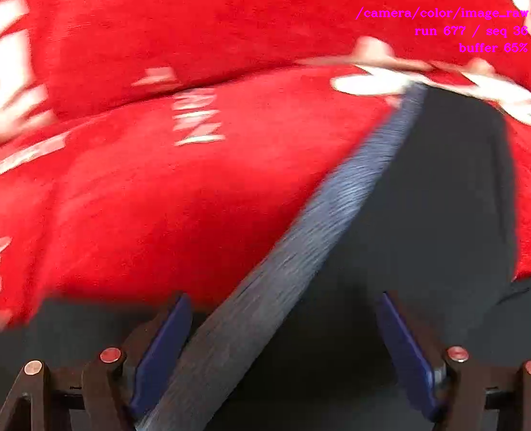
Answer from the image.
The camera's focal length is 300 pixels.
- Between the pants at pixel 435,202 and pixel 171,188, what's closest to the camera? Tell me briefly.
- The pants at pixel 435,202, it seems.
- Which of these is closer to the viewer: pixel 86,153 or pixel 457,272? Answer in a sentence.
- It looks like pixel 457,272 is nearer.
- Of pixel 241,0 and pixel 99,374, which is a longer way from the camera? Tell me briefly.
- Pixel 241,0.
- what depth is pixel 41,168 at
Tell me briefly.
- 29.7 centimeters, roughly.
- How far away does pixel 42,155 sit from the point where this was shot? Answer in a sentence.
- It's 30.1 centimeters away.
